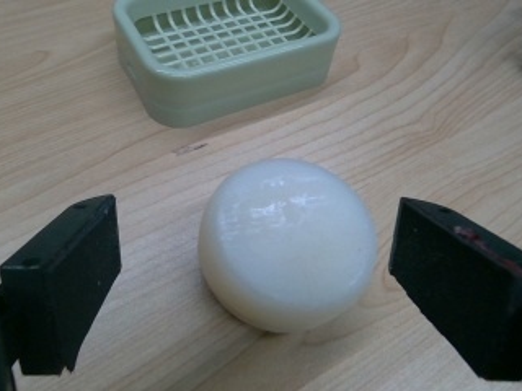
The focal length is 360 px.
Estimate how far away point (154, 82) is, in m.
0.18
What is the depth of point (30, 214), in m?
0.16
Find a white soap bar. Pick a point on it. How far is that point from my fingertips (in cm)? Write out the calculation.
Where the fingertips would meet: at (250, 219), depth ≈ 11.4 cm
White soap bar: at (287, 241), depth ≈ 12.1 cm
Ahead = object depth − fingertip depth = 12.1 − 11.4 = 0.7 cm
Right of the fingertips ≈ 1.3 cm
Down from the fingertips ≈ 0.8 cm
Straight-line distance = √(ahead² + right² + down²) = √(0.7² + 1.3² + 0.8²) = 1.7 cm
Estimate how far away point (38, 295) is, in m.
0.06
